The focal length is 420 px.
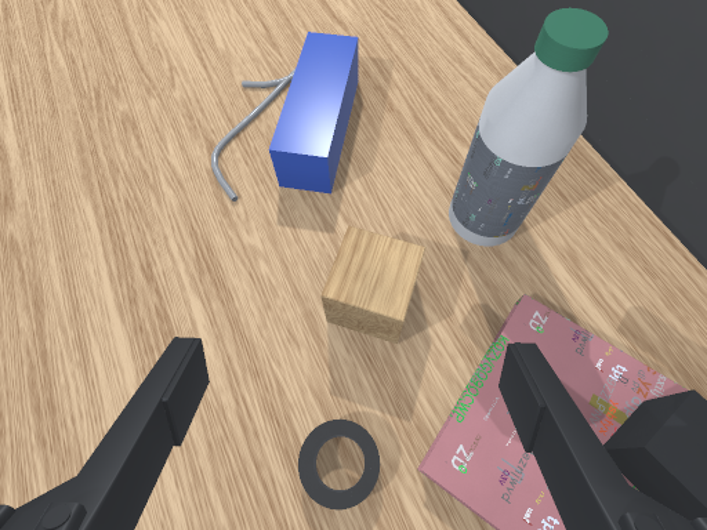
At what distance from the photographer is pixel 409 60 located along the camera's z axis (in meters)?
0.441

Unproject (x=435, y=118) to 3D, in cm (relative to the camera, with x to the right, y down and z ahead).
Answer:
(7.9, -14.1, 40.6)

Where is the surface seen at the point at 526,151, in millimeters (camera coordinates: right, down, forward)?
(100, -66, 243)

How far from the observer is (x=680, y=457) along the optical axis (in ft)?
0.712

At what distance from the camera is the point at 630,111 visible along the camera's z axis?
62.7 cm

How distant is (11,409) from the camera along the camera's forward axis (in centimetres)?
29.7

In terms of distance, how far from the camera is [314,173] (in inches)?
13.69

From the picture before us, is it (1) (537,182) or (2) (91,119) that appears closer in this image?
(1) (537,182)

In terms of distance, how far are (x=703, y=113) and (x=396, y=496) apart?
23.62 inches

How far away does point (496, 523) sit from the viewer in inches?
9.65

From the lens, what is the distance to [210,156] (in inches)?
15.37

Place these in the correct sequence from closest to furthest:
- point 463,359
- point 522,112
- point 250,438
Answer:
point 522,112, point 250,438, point 463,359

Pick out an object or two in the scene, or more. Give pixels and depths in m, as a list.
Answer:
- cube [372,283]: 0.273 m
- book [489,435]: 0.266 m
- bottle [526,129]: 0.235 m
- block [316,113]: 0.346 m

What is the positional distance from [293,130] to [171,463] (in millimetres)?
257

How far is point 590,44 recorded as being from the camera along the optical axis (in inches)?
7.84

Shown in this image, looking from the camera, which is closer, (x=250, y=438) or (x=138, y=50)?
(x=250, y=438)

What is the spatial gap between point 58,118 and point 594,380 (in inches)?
20.37

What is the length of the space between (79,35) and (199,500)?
0.494m
